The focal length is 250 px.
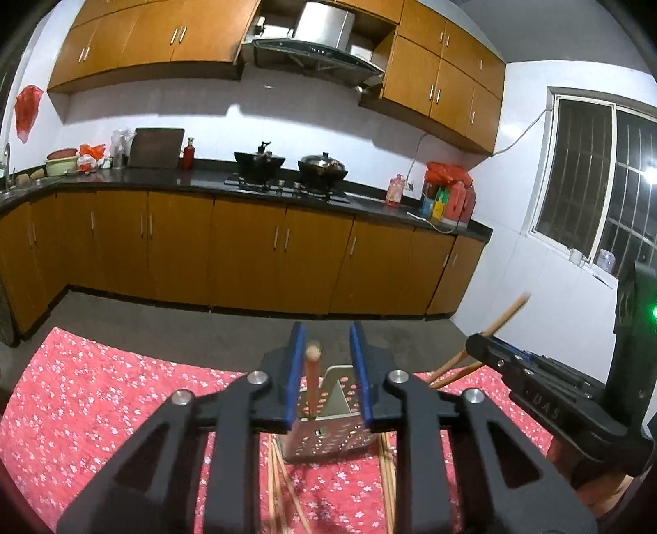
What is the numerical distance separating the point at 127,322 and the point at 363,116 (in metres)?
2.080

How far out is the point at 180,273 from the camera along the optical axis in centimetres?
124.2

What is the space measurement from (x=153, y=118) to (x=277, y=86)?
0.919 meters

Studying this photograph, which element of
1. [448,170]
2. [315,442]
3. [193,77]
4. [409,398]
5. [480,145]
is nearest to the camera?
[409,398]

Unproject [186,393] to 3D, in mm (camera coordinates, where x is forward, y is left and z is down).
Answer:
(65, 46, 41)

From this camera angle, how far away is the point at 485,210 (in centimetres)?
173.5

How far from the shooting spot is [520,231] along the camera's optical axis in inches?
55.49

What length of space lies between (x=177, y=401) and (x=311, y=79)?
1.932 m

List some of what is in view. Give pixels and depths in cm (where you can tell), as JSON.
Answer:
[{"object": "perforated metal holder", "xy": [329, 431], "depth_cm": 22.3}, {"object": "upright chopstick", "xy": [312, 380]}]

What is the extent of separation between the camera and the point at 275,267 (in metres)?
1.378

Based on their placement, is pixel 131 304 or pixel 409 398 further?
pixel 131 304

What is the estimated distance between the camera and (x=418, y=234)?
1517mm

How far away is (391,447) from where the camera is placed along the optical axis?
0.306m

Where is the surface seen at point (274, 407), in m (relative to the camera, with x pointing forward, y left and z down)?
(0.068, 0.016, 0.043)

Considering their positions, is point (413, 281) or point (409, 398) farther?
point (413, 281)

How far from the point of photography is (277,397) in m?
0.073

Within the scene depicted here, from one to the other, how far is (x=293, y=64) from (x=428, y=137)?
4.068 feet

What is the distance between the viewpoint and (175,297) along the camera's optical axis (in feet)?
4.248
